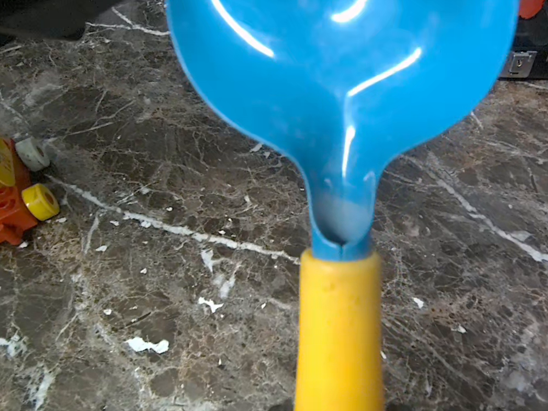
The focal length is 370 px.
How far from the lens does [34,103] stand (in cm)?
45.5

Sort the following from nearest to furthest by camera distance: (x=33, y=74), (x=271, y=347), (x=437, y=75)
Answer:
(x=437, y=75), (x=271, y=347), (x=33, y=74)

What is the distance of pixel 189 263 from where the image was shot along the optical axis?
29.0 centimetres

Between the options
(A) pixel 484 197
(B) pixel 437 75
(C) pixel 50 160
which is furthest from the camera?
(C) pixel 50 160

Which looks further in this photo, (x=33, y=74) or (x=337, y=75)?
(x=33, y=74)

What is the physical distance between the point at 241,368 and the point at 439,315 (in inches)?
5.11

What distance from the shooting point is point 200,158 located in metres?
0.35

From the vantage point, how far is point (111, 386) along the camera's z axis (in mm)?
251

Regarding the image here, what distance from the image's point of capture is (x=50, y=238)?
1.097 feet

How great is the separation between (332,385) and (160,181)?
0.973 ft

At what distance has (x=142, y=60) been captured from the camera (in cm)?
46.8

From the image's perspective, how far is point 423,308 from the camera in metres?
0.23

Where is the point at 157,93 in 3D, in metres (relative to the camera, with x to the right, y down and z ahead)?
(-0.121, -0.112, 0.425)

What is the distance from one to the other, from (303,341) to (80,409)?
22.6cm

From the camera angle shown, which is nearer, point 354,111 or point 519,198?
point 354,111

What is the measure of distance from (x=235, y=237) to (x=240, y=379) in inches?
3.88

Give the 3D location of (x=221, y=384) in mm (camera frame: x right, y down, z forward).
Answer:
(-30, 103, 234)

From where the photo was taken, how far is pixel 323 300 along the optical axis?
0.08 metres

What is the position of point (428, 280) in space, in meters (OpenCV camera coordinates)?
(0.107, 0.048, 0.238)

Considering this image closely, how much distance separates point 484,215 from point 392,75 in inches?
8.98

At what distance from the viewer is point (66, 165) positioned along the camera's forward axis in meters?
0.38

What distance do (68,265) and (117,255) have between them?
3.8 cm

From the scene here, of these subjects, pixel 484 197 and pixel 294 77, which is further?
pixel 484 197
